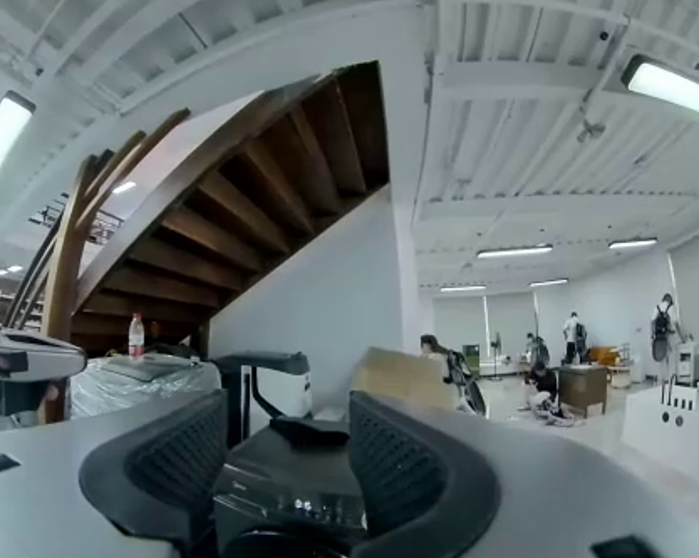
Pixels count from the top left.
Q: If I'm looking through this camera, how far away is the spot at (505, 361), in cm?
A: Estimated at 548.9 centimetres.
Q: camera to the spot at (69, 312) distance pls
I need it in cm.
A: Roughly 91.0 centimetres from the viewpoint.
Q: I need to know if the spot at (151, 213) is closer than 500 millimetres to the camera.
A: No
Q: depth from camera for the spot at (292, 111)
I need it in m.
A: Its depth is about 1.018 metres.
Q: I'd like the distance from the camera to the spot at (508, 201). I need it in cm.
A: Close to 262.8 centimetres.
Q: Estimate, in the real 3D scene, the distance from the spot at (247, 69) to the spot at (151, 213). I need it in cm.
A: Around 80.3 centimetres, point to point.
